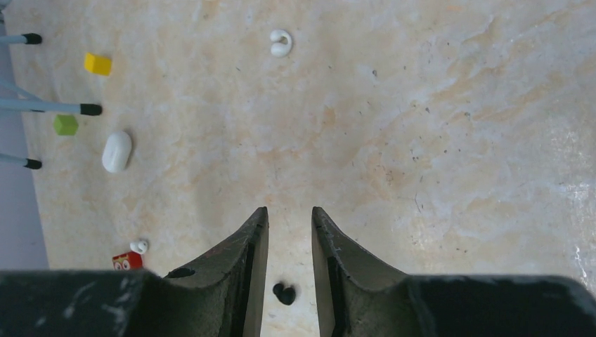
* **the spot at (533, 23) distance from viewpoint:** 21.2 centimeters.
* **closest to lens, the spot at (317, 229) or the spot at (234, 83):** The spot at (317, 229).
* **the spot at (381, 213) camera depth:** 27.6 centimeters.
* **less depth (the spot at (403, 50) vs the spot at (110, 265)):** The spot at (403, 50).
